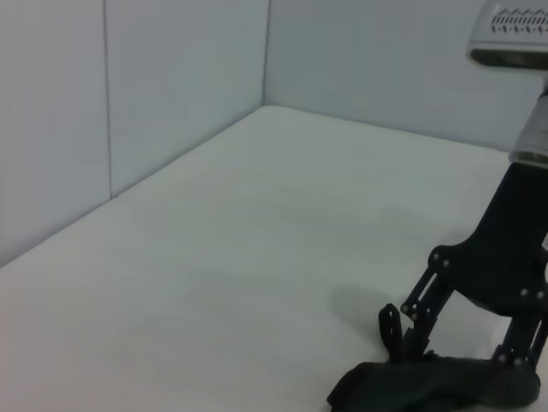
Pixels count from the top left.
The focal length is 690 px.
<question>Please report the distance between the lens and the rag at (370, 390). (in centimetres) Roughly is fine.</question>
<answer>44 centimetres.</answer>
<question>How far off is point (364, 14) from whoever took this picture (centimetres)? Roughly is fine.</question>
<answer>94 centimetres.</answer>
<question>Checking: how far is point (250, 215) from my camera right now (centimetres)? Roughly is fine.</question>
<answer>72 centimetres.</answer>
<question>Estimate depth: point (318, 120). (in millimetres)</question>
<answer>1013 millimetres.</answer>
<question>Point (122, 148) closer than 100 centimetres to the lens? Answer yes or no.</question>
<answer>Yes.</answer>
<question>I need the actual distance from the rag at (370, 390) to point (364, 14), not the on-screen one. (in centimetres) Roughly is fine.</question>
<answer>63 centimetres.</answer>
